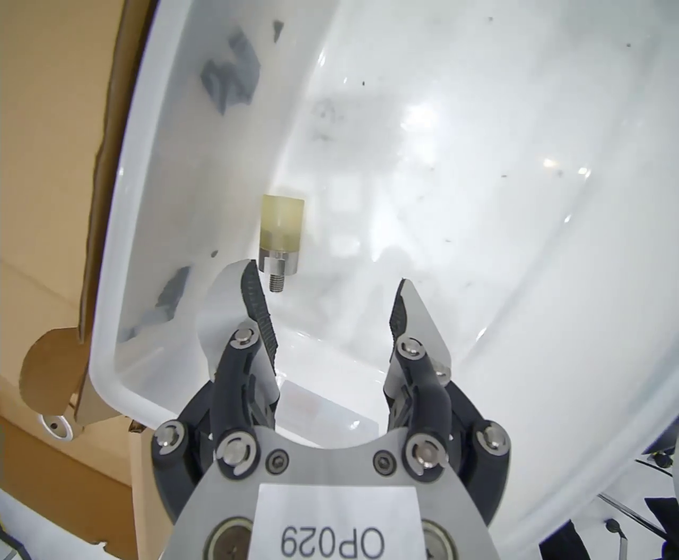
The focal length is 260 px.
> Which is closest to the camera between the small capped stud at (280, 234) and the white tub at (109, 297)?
white tub
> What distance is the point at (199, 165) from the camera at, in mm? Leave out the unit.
97
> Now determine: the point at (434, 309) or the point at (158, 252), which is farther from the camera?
point at (434, 309)
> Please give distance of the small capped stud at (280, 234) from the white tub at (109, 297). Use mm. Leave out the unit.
85
